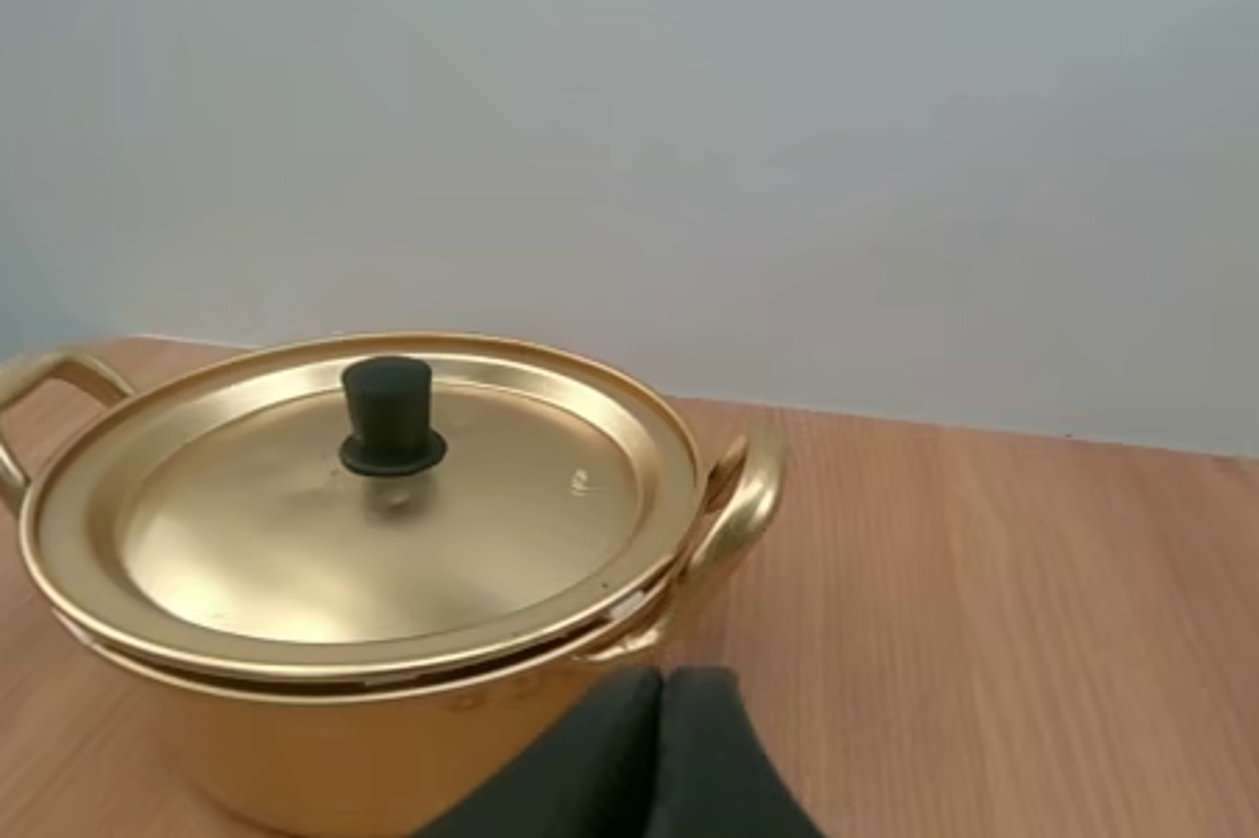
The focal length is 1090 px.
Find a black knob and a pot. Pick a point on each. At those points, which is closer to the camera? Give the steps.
Black knob: pixel (391, 416), depth: about 27.4 cm
Pot: pixel (335, 761), depth: about 24.4 cm
Compare the depths: 24.4 < 27.4
Closer to the camera: pot
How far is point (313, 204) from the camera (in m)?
0.468
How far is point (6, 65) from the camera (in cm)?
44.4
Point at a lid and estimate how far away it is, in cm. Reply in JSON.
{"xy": [213, 530], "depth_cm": 26.1}
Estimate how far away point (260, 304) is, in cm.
49.5
